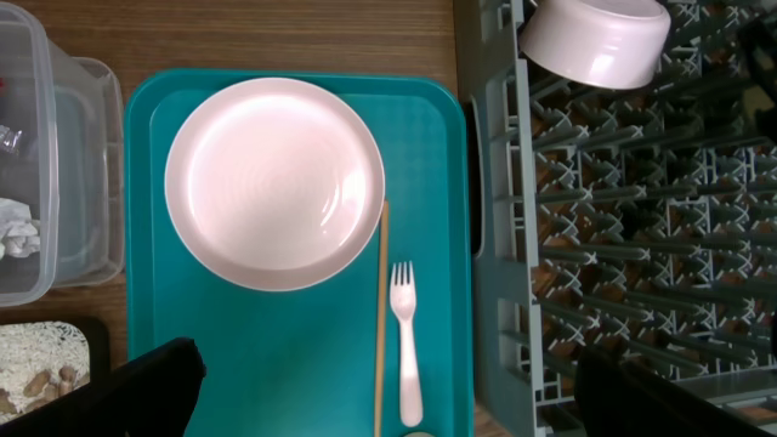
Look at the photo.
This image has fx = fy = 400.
<question>Quick check: the bowl near (276, 177) wider than 400 millimeters?</question>
<answer>no</answer>
<question>How far off is the bowl near (276, 177) from whoever took this picture? Give it in mm.</question>
<answer>360 millimeters</answer>
